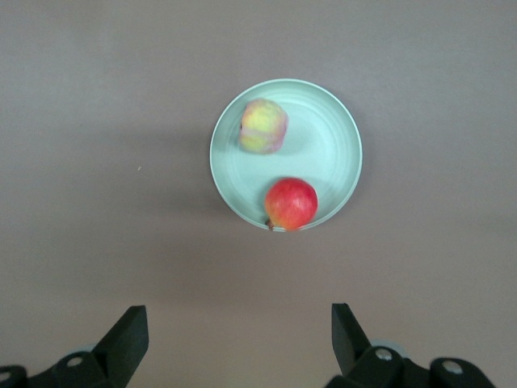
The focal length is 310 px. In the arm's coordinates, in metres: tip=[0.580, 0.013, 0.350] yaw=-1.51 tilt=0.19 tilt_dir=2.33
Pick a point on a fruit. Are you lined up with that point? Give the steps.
Fruit: pixel (292, 198)
Where the gripper would land: (280, 190)
Gap right in the image ≈ 0.017 m
Gap up in the image ≈ -0.009 m
Image right, in the arm's axes = (cos(yaw), sin(yaw)) = (cos(-1.51), sin(-1.51)) = (0.061, -0.998)
Image up, in the arm's axes = (-sin(yaw), cos(yaw)) = (0.998, 0.061)
Move = gap right × image right + gap up × image up = 0.017 × (0.061, -0.998) + (-0.009) × (0.998, 0.061) = (-0.008, -0.018) m
Target = tip + move = (0.580, 0.013) + (-0.008, -0.018) = (0.572, -0.005) m
Length of the move = √((-0.008)² + (-0.018)²) = 0.01970 m
Lined up (within 0.02 m)? 0.01970 < 0.02, so yes
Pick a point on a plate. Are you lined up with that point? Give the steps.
Plate: pixel (320, 153)
Where the gripper would land: (280, 190)
Gap right in the image ≈ 0.057 m
Gap up in the image ≈ 0.047 m
Image right, in the arm's axes = (cos(yaw), sin(yaw)) = (cos(-1.51), sin(-1.51)) = (0.061, -0.998)
Image up, in the arm's axes = (-sin(yaw), cos(yaw)) = (0.998, 0.061)
Move = gap right × image right + gap up × image up = 0.057 × (0.061, -0.998) + 0.047 × (0.998, 0.061) = (0.050, -0.054) m
Target = tip + move = (0.580, 0.013) + (0.050, -0.054) = (0.630, -0.041) m
Length of the move = √(0.050² + (-0.054)²) = 0.074 m
Lined up (within 0.02 m)? 0.074 ≥ 0.02, so no
